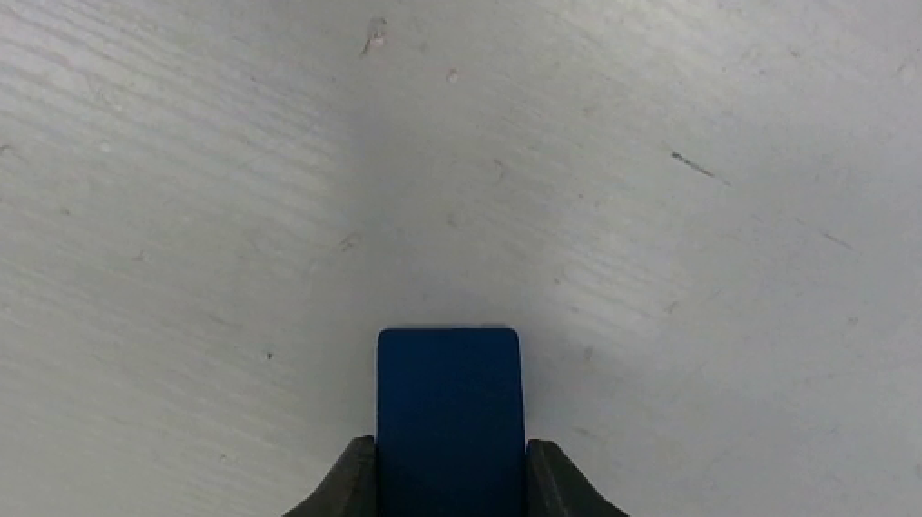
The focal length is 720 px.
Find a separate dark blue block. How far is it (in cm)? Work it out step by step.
Pixel: (449, 434)
Edge pixels: (378, 430), (523, 430)
Apparent span = 523 - 378 = 145 px
Real span ≈ 2.8 cm
Distance = focal length * real span / apparent span = 720 * 2.8 / 145 = 13.9 cm
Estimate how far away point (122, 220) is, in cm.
13.6
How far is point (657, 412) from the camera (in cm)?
15.7
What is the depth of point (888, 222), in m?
0.137
